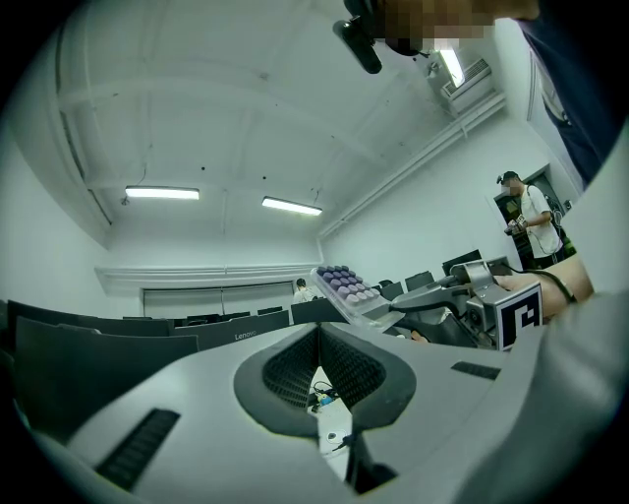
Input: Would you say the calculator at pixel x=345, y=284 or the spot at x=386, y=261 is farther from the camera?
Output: The spot at x=386, y=261 is deeper.
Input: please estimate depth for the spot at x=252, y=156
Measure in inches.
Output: About 78.9 inches.
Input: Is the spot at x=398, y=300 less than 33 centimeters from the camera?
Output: Yes
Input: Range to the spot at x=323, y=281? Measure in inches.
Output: Estimated at 9.3 inches.
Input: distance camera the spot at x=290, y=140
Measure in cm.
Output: 193.0 centimeters.
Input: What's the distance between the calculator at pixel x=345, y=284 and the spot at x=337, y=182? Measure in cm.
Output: Straight line: 311.8 centimeters.
